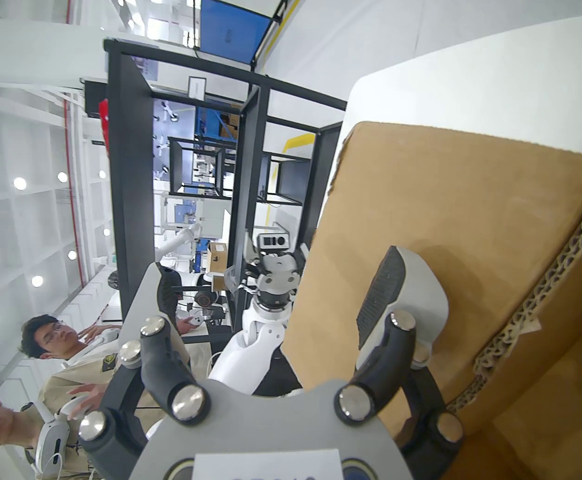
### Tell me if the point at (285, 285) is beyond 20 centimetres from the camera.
Yes

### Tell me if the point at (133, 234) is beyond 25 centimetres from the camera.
Yes

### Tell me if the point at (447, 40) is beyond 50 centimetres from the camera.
Yes

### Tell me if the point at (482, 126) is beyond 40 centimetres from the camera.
No

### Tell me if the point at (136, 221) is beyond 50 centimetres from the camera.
Yes

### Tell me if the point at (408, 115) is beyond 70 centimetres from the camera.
No

